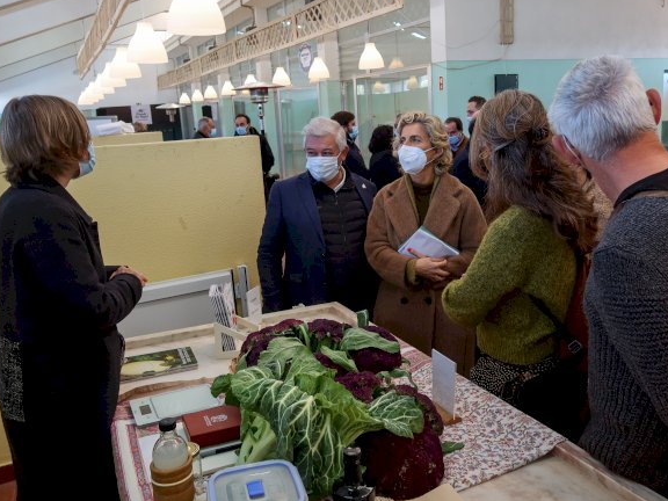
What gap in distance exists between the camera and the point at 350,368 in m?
1.43

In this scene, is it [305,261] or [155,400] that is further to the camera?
[305,261]

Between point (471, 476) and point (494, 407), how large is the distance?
29 cm

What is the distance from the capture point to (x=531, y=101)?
1605mm

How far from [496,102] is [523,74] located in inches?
242

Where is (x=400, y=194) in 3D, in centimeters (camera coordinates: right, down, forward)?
(28, -24, 253)

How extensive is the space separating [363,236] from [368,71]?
7.11 meters

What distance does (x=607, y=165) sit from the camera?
3.67ft

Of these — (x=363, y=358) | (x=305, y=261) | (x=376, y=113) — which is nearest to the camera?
(x=363, y=358)

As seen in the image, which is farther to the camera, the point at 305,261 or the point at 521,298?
the point at 305,261

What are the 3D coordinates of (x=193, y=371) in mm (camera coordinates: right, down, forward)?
(-440, 379, 1917)

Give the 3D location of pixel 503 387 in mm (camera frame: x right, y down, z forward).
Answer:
(483, 391, 1692)

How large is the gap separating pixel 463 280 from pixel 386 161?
142 inches

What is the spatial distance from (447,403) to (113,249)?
2.10 meters

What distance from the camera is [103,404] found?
1.69 m

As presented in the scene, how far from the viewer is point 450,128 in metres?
5.28

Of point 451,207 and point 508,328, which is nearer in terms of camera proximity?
point 508,328

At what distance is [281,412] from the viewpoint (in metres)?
1.14

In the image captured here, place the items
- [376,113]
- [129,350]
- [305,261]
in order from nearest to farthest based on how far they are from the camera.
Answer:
[129,350] < [305,261] < [376,113]

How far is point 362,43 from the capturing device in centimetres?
955

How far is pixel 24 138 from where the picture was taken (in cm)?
165

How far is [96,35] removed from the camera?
858 centimetres

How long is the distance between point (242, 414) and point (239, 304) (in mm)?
1180
